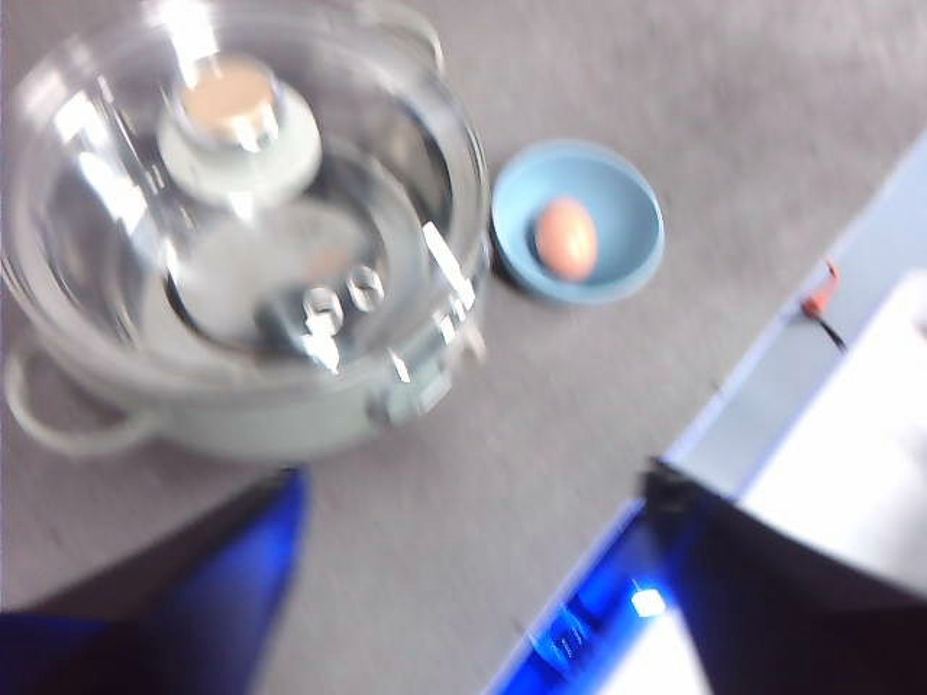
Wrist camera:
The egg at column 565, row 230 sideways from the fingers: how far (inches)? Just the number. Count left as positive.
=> -2.6
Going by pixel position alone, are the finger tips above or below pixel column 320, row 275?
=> below
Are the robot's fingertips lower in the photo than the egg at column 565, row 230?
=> yes
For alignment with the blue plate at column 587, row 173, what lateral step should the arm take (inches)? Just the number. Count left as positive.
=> -3.2
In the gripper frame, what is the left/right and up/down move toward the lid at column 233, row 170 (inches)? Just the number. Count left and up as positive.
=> 4.3, 1.7
